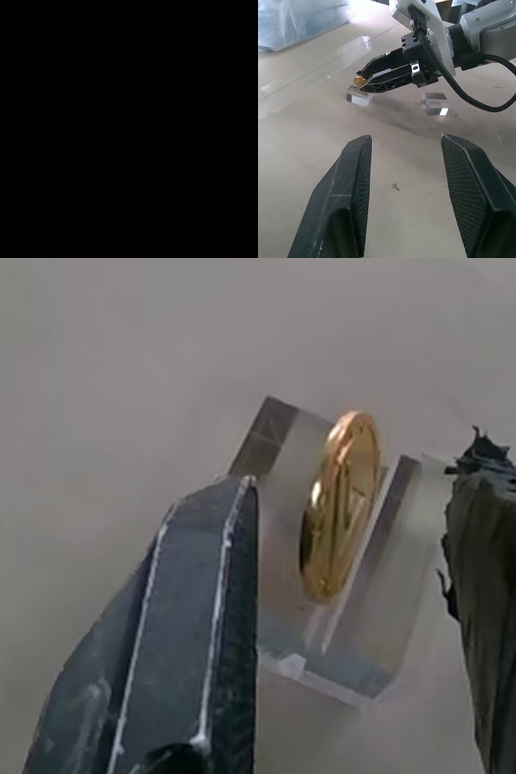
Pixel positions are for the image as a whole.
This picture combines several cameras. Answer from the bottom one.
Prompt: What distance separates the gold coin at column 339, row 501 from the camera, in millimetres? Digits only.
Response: 117

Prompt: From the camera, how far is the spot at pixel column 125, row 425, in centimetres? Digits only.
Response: 13.0

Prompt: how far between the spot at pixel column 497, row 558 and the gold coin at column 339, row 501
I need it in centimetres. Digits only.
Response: 3.8

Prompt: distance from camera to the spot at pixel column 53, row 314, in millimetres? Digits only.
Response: 137

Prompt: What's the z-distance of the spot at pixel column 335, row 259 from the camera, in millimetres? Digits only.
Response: 151

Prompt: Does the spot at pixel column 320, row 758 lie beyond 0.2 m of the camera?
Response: no

